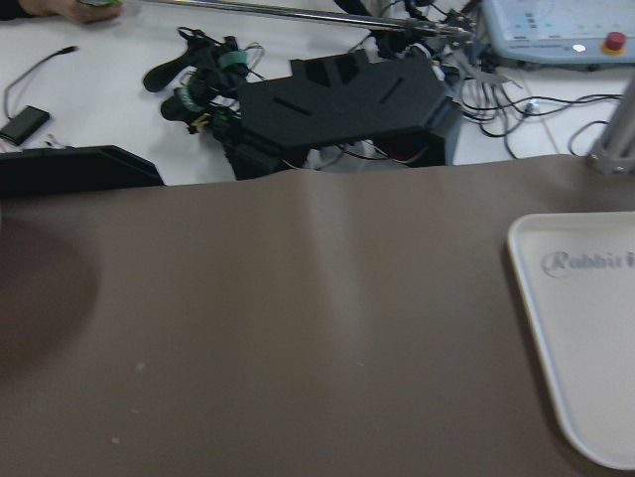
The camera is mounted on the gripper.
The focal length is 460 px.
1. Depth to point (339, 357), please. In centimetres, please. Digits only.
39.8
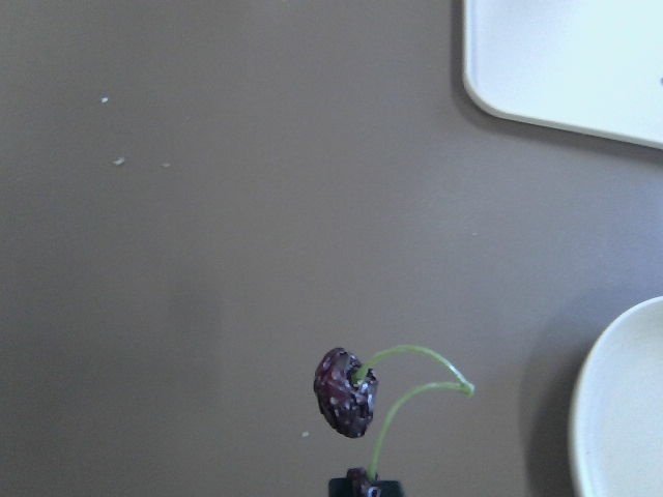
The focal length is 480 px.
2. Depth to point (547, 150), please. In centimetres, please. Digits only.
37.0
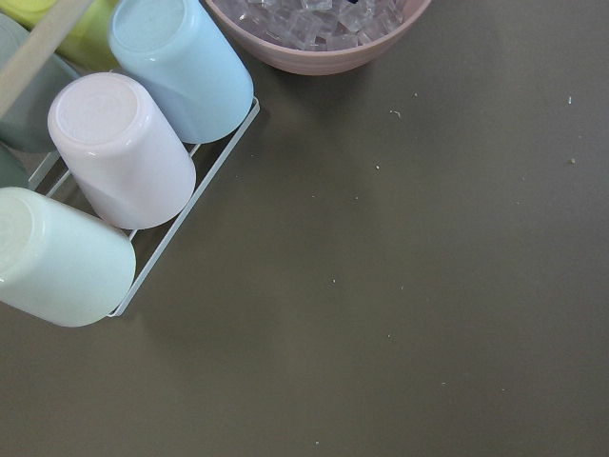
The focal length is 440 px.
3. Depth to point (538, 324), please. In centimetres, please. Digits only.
38.9
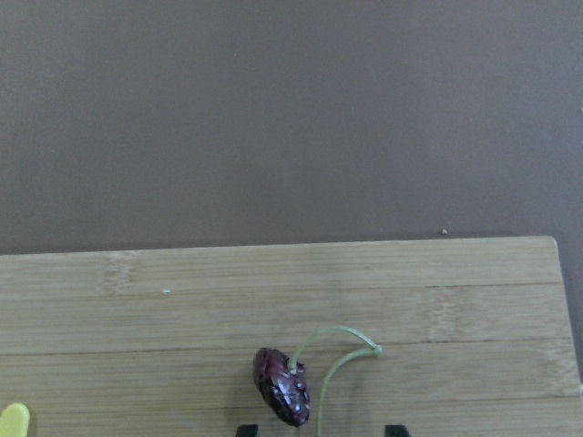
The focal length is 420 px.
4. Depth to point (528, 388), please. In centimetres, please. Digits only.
17.4
